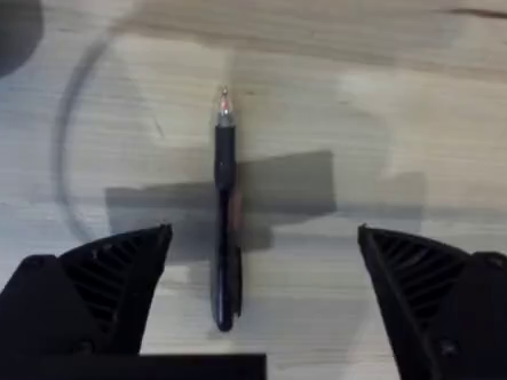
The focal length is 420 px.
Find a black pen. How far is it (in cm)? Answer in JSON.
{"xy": [227, 268], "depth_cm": 24.7}
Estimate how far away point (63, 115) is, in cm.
21.2
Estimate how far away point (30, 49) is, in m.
0.20
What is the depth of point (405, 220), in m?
0.27
